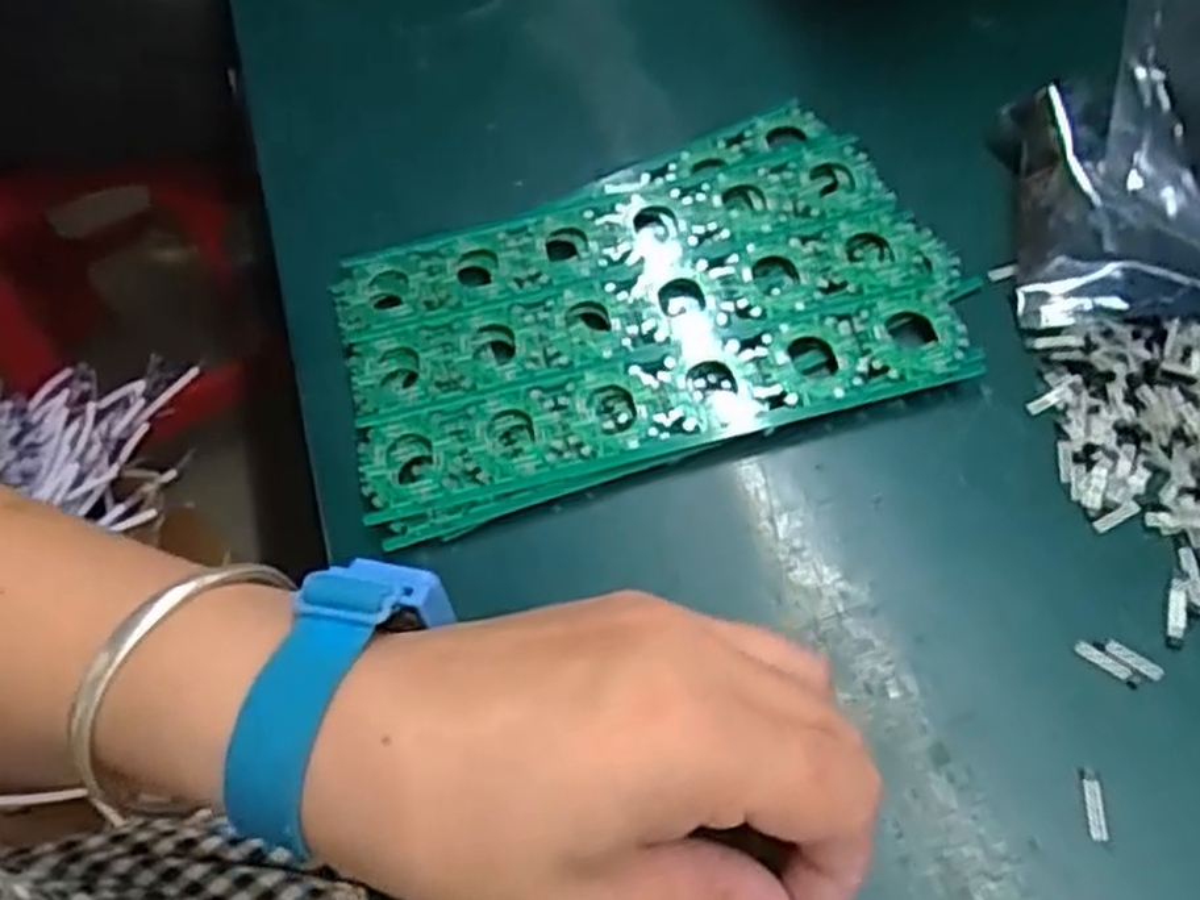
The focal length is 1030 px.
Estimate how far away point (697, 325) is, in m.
0.363
